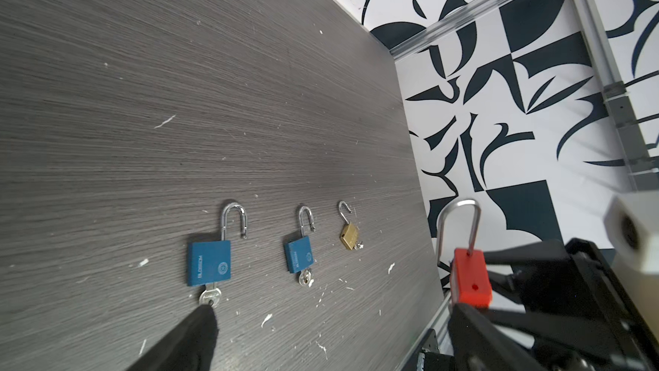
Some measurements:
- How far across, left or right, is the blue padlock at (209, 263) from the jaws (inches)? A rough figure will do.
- 4 inches to the left.
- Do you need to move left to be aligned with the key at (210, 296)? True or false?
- True.
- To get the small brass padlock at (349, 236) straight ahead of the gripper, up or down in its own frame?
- Down.
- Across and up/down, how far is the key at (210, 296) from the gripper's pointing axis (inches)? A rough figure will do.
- 4 inches to the left, 4 inches down.
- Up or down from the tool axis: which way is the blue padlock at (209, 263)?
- Down.
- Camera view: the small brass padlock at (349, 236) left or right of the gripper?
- Right.
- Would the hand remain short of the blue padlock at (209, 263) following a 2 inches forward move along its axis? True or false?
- True.
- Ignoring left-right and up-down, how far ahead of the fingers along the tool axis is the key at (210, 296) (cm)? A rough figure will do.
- 10 centimeters.
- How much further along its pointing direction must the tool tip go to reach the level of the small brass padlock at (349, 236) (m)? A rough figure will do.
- 0.26 meters.
